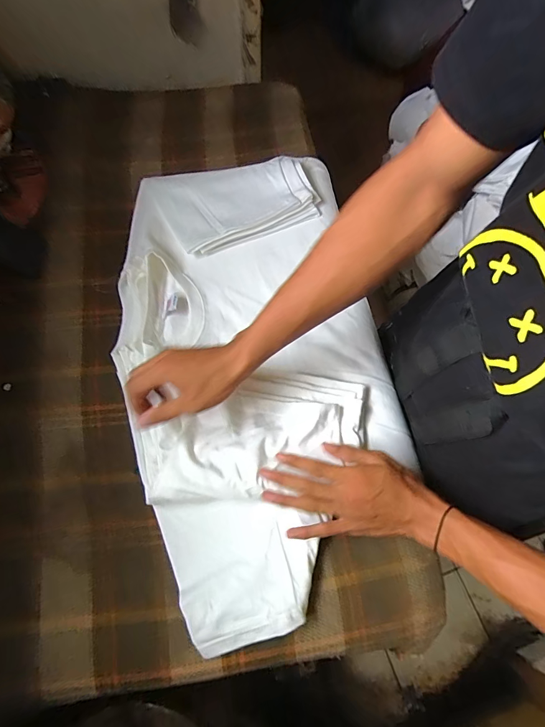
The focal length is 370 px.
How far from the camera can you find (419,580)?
18.08 inches

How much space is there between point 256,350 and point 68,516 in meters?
0.330

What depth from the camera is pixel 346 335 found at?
567 mm

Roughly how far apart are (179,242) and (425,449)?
1.640 ft

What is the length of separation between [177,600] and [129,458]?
0.613 feet

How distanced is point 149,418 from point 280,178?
50.2 centimetres

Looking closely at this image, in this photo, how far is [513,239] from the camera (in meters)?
0.243

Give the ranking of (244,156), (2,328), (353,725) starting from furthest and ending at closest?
(353,725)
(244,156)
(2,328)

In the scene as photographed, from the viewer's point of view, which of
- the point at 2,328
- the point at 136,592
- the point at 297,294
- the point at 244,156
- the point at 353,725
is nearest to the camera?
the point at 297,294

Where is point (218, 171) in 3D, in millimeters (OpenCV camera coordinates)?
(-103, -361, 702)

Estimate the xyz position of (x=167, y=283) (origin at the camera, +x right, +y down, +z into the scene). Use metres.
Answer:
(-0.168, -0.127, 0.593)

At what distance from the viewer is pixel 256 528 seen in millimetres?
475

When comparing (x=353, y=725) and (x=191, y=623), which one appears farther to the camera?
(x=353, y=725)

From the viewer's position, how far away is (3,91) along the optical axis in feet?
2.402

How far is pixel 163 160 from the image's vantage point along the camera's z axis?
0.738 m

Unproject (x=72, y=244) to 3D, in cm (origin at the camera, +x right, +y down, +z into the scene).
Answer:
(-35.6, -21.1, 66.4)

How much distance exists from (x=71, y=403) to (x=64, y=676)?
1.055 ft

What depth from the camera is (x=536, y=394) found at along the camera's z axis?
0.257m

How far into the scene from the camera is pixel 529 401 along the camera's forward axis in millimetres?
265

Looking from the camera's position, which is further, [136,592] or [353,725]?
[353,725]

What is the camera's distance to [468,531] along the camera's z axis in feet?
1.217

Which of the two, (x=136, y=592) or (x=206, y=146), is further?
(x=206, y=146)

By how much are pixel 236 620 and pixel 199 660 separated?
0.065 meters
